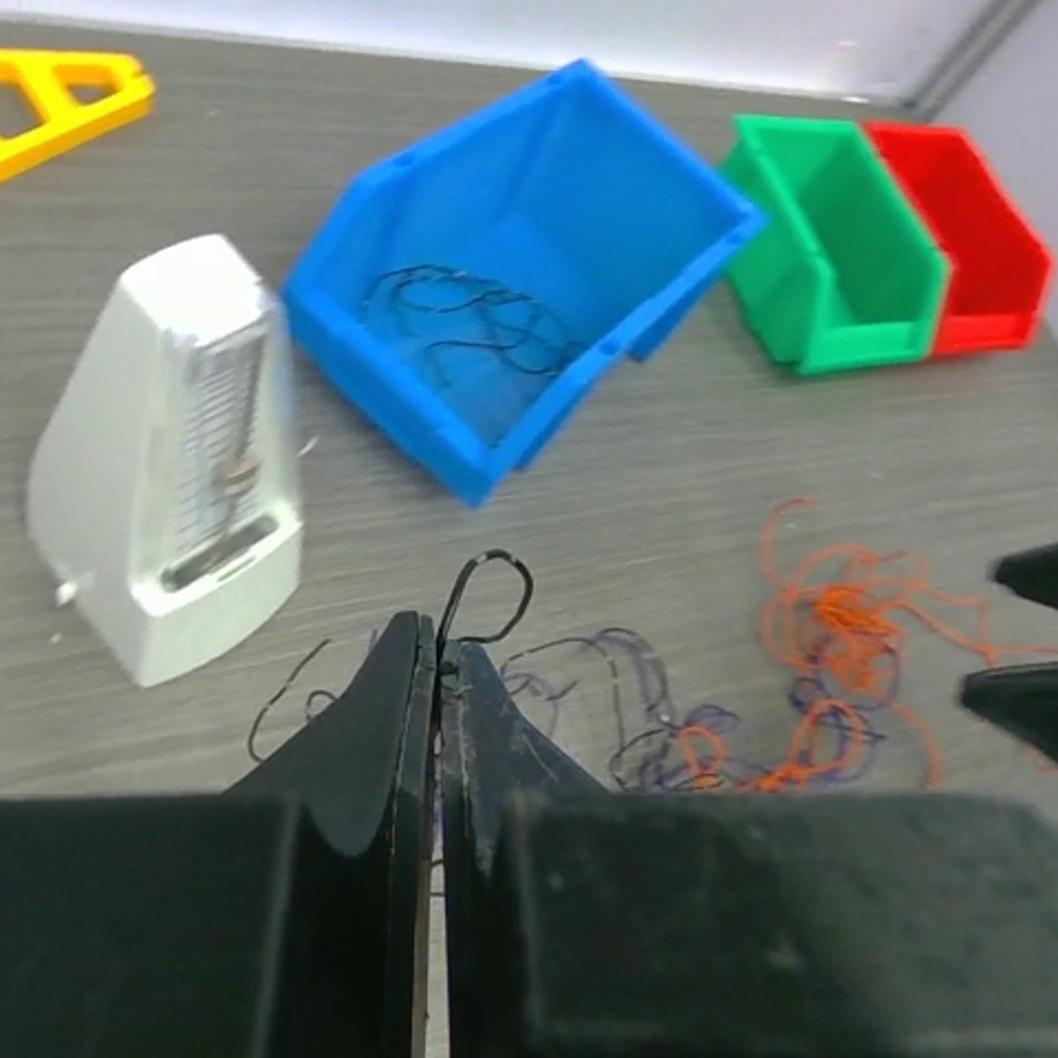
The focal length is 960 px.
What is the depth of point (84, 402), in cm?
33.9
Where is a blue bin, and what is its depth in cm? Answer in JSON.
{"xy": [569, 225], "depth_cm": 63.4}
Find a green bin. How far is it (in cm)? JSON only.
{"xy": [810, 270], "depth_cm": 61.4}
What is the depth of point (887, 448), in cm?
66.6
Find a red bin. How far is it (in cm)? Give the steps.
Location: (997, 254)
Edges: (937, 126), (1005, 347)
Size in pixels = sqrt((1005 - 937)^2 + (347 - 126)^2) = 231 px
True size ≈ 18.7 cm
Depth = focal length * true size / size in pixels = 960 * 18.7 / 231 = 77.7 cm
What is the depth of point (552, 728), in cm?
48.5
